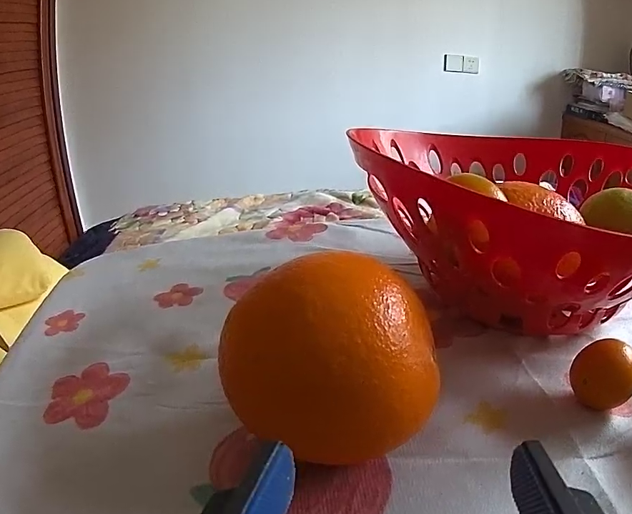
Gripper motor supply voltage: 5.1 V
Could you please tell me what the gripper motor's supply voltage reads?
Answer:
The gripper motor's supply voltage reads 5.1 V.
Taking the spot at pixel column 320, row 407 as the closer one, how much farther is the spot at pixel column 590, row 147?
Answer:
18.1 centimetres.
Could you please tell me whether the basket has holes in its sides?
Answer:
Yes, it does.
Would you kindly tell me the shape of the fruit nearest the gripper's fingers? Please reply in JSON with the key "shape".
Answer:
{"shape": "round"}
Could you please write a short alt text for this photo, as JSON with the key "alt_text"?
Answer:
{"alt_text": "Citrus fruit on a flowery tablecloth beside a fruit-filled basket, with gripper fingers at the bottom edge"}
